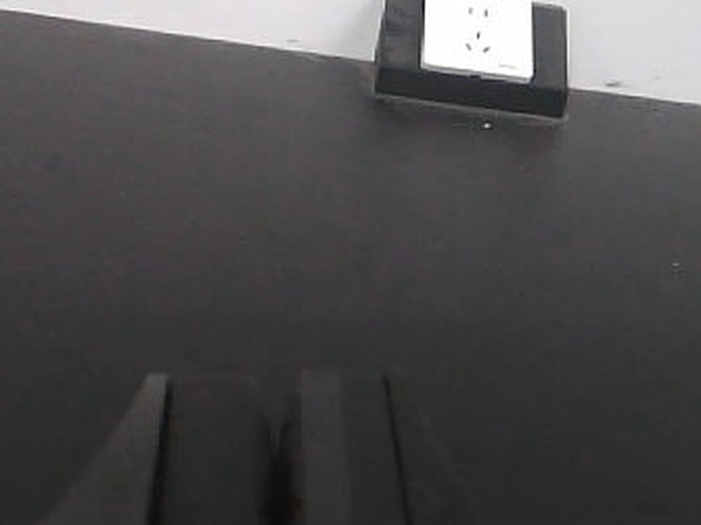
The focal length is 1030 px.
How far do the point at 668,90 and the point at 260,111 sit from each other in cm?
37.2

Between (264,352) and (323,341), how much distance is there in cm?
3.0

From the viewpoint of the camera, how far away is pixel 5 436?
38.7cm

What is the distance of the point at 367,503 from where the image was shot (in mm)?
95

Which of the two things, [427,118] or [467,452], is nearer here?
[467,452]

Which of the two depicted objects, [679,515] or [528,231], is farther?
[528,231]

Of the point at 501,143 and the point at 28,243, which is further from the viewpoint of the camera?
the point at 501,143

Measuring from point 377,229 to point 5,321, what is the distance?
0.223m

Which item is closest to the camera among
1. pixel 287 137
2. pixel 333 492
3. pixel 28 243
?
pixel 333 492

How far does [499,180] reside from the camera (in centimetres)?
68.2

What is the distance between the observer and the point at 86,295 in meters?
0.481

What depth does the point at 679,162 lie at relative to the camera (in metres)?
0.763

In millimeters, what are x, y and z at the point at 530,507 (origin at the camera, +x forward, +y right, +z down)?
(405, 67, 92)

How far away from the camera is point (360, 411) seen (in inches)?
4.26

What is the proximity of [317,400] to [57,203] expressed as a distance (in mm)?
479

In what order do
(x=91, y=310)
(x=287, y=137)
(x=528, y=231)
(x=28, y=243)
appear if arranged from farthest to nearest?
(x=287, y=137)
(x=528, y=231)
(x=28, y=243)
(x=91, y=310)

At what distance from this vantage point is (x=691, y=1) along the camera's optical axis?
0.854 m

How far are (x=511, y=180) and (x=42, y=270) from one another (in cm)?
32.4

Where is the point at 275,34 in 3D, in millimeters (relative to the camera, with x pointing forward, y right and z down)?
(867, -64, -194)

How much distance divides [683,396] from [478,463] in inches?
4.85

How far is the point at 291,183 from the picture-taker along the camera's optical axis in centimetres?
63.0

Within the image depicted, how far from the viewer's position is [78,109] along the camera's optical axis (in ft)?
2.234

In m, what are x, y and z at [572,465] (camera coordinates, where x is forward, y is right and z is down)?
(0.431, 0.088, 0.081)
